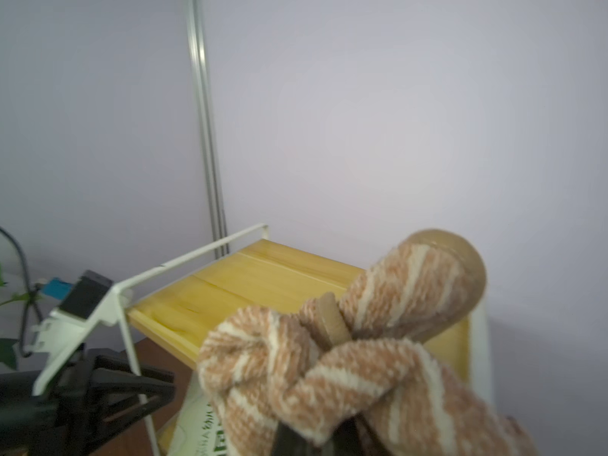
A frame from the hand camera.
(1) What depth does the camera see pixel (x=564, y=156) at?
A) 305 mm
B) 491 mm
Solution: A
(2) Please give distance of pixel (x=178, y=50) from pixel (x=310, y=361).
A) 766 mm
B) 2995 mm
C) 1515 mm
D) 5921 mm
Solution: A
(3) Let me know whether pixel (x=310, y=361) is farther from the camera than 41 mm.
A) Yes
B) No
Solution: A
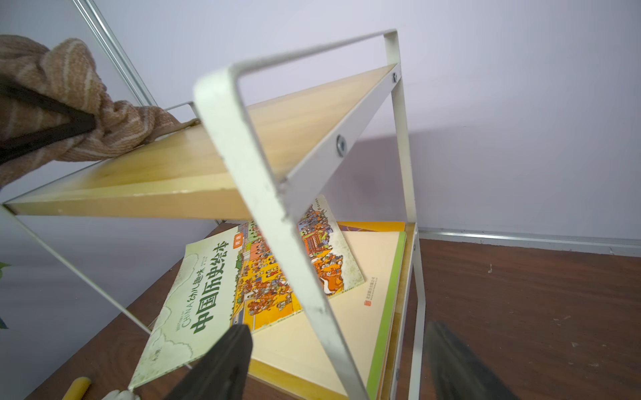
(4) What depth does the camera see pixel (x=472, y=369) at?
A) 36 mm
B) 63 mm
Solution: B
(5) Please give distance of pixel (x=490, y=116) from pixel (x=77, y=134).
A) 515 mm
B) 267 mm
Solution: A
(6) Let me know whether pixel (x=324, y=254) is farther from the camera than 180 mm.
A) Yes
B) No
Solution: A
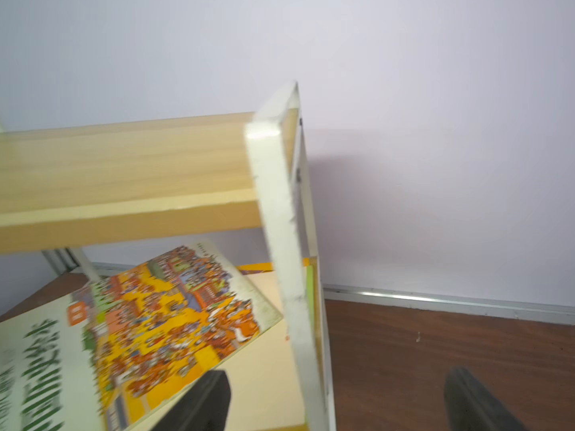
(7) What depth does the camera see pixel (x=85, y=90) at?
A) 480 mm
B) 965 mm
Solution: A
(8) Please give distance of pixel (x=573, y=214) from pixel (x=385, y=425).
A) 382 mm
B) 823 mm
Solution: A
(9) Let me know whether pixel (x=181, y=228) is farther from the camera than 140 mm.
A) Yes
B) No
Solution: B
